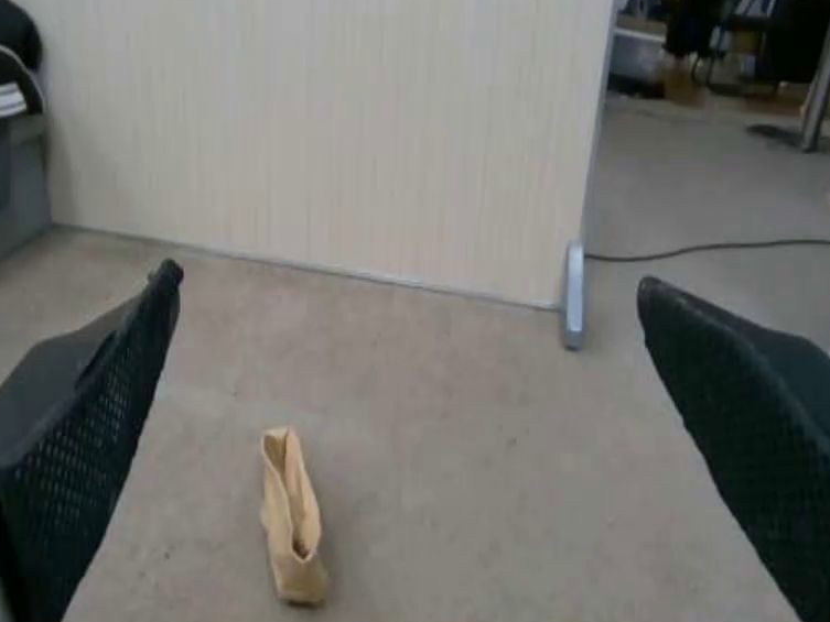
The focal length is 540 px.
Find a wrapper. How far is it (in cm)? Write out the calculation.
Position in the image: (291, 517)
Opposite edges: (262, 524), (320, 512)
Size in pixels = sqrt((320 - 262)**2 + (524 - 512)**2) = 59 px
Real size ~ 6.9 cm
Depth = focal length * real size / size in pixels = 540 * 6.9 / 59 = 63.2 cm
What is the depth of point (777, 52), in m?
4.507
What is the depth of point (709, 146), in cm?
248.8
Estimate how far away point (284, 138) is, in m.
1.142
